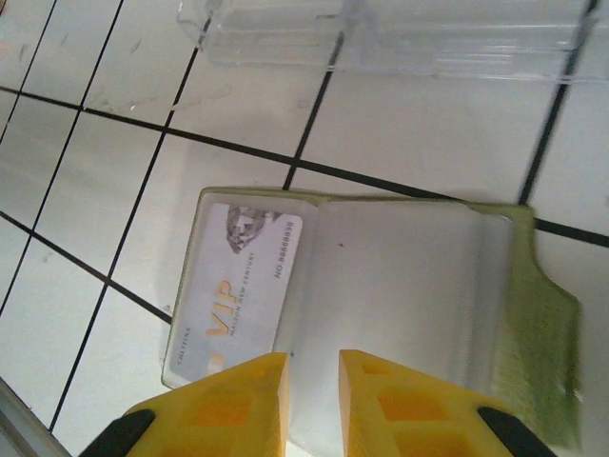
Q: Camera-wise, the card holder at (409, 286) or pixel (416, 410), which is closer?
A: pixel (416, 410)
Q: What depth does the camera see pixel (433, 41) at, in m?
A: 0.164
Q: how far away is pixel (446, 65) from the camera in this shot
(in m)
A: 0.159
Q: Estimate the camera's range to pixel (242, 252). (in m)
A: 0.182
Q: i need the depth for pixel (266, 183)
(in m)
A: 0.190
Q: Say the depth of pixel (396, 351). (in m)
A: 0.144
